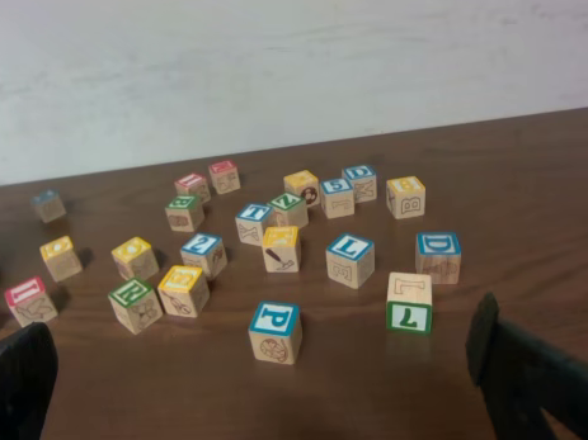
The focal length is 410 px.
Prompt: Reading the picture like a line of English text, which of the yellow-topped cube @ (281,239) or the green block @ (408,315) would you reach last?
Response: the green block

Prompt: Reading the image from its right edge, does the green block @ (408,315) come later than the green-faced cube @ (133,299)?
Response: no

Prompt: Would sliding the yellow-topped cube @ (281,239) rightward in the image start closing the horizontal gap to the green-faced cube @ (133,299)?
Response: no

Prompt: To crop the yellow-topped cube @ (281,239) out of the photo while keeping the green block @ (408,315), which edge should you trim from: top or bottom?
Response: top

